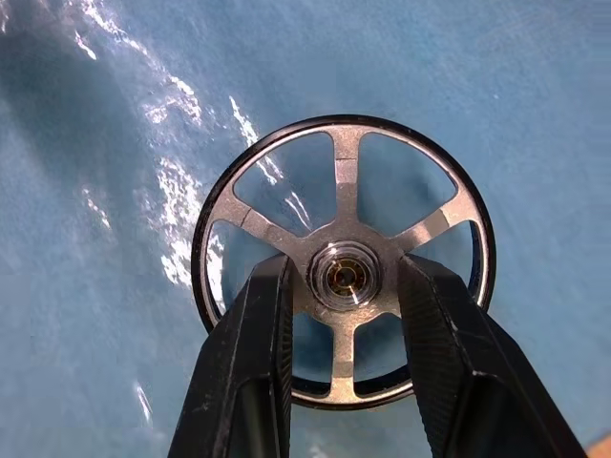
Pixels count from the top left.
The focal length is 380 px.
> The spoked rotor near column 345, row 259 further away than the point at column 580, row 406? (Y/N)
N
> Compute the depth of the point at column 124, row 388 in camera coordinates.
12.4 centimetres
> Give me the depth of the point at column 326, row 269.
9.6 centimetres
